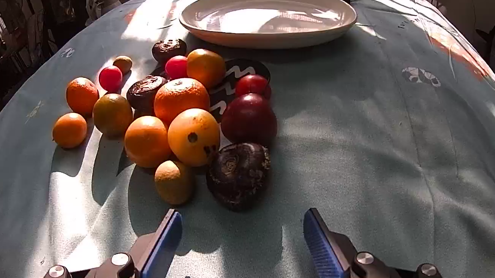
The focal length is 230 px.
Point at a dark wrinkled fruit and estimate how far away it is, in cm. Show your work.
Pixel: (238, 171)
Edges: (222, 204), (255, 144)
Apparent size = sqrt((255 - 222)^2 + (204 - 144)^2) = 68 px
Real size: about 4.1 cm
Distance = focal length * real size / apparent size = 230 * 4.1 / 68 = 13.9 cm
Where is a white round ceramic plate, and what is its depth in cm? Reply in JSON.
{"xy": [261, 17], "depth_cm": 31.7}
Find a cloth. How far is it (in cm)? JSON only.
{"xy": [401, 136], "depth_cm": 16.4}
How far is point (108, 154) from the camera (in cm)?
18.4
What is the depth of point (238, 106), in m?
0.157
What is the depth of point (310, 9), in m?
0.331
